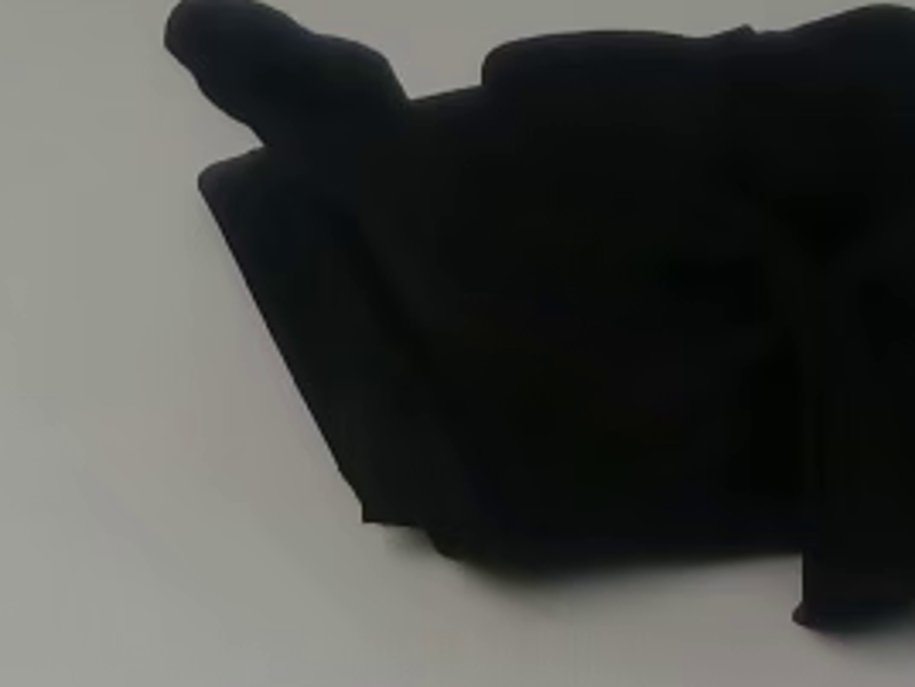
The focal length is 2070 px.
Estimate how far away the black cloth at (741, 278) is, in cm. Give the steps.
Actual span ≈ 13.2 cm
Endpoints: (737, 547), (745, 31)
Span in pixels = √((745 − 737)² + (547 − 31)²) = 516 px
Distance from the camera = focal length × actual span ÷ span in pixels = 2070 × 13.2 ÷ 516 = 53.0 cm
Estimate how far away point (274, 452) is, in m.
0.524
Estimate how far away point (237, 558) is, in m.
0.503
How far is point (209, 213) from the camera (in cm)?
58.3
